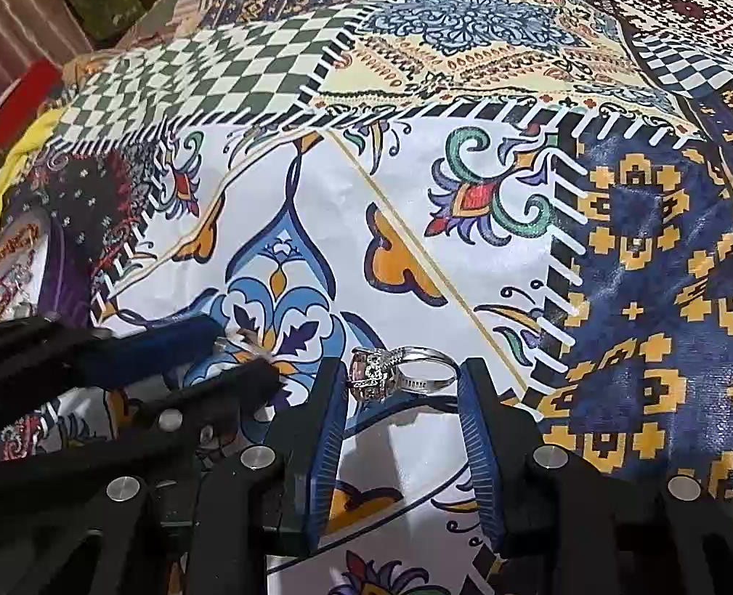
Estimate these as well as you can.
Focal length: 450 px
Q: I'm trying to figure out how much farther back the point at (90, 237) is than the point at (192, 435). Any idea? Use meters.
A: 0.102
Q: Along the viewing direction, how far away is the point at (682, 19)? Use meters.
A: 0.275
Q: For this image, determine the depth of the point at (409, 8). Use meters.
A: 0.227
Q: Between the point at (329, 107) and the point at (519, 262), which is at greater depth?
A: point at (329, 107)
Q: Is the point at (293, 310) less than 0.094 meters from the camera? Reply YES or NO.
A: NO
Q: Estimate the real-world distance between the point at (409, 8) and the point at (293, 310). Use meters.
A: 0.194
